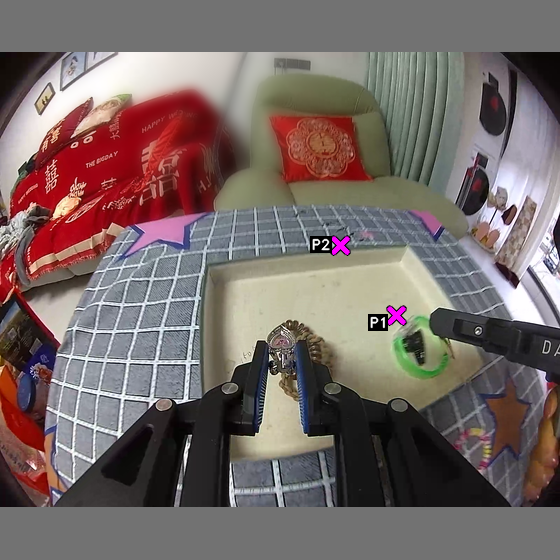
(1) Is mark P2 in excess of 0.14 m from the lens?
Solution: yes
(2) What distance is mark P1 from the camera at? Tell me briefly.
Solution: That's 0.236 m.
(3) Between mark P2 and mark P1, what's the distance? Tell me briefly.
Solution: Just about 0.143 m.
